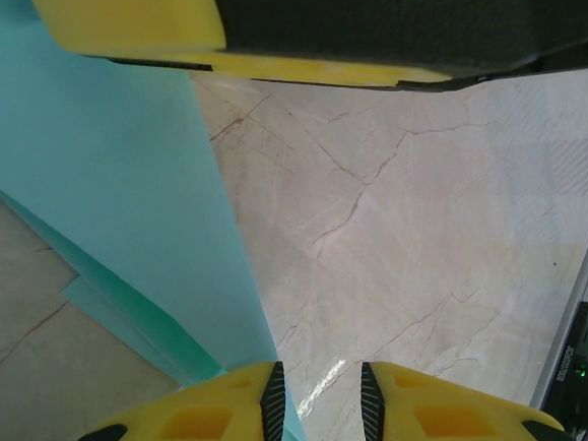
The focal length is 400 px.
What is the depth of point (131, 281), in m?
0.09
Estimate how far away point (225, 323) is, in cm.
10.5
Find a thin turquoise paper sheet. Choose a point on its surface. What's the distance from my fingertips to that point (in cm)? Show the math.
Where the fingertips would meet: at (322, 381), depth ~ 9.3 cm
Thin turquoise paper sheet: at (107, 159), depth ~ 8.2 cm
Forward = object depth - fingertip depth = 8.2 - 9.3 = -1.1 cm
Right of the fingertips ~ -4.5 cm
Down from the fingertips ~ -5.0 cm
Total distance = sqrt(forward**2 + right**2 + down**2) = sqrt((-1.1)**2 + (-4.5)**2 + (-5.0)**2) = 6.8 cm
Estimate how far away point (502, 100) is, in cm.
23.9
